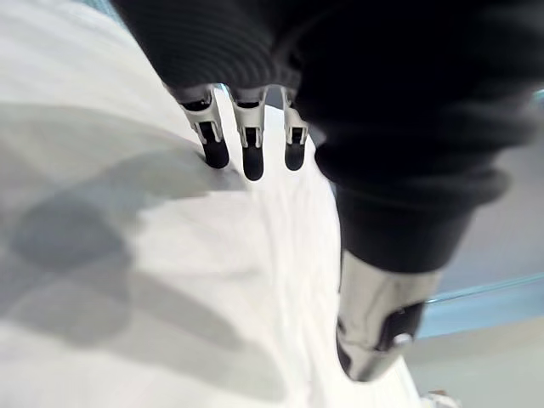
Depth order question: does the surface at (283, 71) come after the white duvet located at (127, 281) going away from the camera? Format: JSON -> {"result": false}
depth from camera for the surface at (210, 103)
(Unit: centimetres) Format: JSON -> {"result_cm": 14.2}
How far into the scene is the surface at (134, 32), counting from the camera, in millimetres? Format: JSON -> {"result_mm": 72}
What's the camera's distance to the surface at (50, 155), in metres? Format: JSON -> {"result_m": 0.103}
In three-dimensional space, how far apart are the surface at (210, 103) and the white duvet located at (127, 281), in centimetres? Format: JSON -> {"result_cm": 9.9}
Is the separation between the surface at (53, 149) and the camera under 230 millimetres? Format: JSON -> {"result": true}
